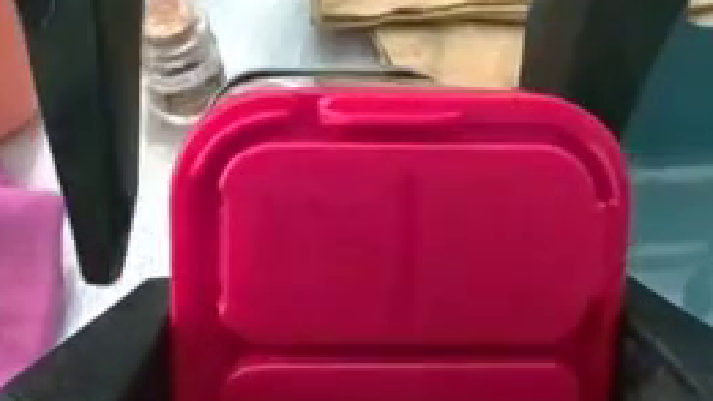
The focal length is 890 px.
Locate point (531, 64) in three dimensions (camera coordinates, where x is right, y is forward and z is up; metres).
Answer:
(0.028, 0.145, 0.022)

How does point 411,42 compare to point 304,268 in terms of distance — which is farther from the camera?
point 411,42

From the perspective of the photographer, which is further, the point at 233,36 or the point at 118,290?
the point at 233,36

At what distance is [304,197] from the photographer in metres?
0.083

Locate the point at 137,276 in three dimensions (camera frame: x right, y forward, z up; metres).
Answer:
(-0.100, 0.399, -0.035)

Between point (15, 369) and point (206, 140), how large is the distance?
0.323 metres

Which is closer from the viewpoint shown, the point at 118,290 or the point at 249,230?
the point at 249,230

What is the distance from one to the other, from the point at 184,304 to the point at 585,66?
2.59 inches

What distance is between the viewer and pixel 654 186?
398 millimetres

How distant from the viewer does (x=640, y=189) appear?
39.9cm

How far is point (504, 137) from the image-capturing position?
8.5cm

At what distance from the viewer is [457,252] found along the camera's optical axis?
0.085m

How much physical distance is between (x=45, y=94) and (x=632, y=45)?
8.0 centimetres

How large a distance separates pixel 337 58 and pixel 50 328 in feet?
0.657

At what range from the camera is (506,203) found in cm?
8.4

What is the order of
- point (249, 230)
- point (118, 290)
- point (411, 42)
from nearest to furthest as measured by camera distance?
point (249, 230) → point (118, 290) → point (411, 42)

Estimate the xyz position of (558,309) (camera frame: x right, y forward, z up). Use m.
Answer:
(0.019, 0.086, -0.010)

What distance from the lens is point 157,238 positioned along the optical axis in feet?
1.347

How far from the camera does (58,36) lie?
117 mm

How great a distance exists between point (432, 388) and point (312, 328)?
1.3cm

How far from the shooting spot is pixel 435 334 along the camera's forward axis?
0.281 feet

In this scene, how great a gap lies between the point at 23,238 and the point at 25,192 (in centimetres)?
2.0

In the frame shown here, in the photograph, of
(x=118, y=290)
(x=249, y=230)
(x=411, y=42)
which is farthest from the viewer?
(x=411, y=42)
